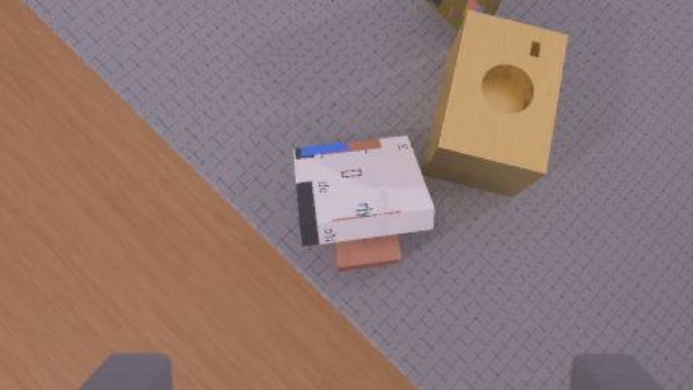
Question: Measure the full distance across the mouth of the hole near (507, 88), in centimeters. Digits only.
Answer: 4

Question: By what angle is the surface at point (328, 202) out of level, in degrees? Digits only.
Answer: 36

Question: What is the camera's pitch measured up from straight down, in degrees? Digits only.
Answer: 13

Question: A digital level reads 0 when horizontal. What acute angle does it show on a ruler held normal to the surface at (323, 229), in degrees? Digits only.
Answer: 38

